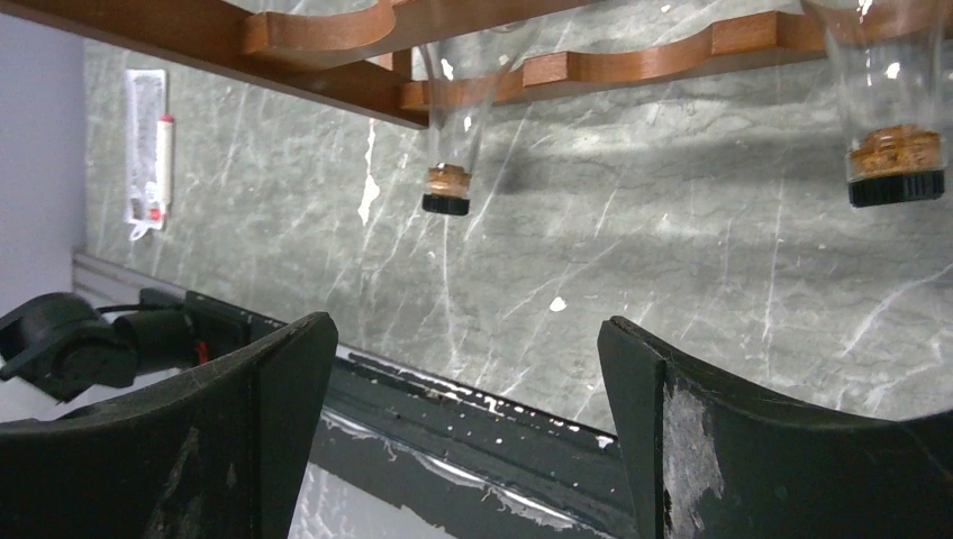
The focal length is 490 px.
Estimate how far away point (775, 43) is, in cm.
20.9
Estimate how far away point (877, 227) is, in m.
0.228
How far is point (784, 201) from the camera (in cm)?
24.6
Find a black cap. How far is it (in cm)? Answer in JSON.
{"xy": [438, 204], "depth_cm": 28.3}
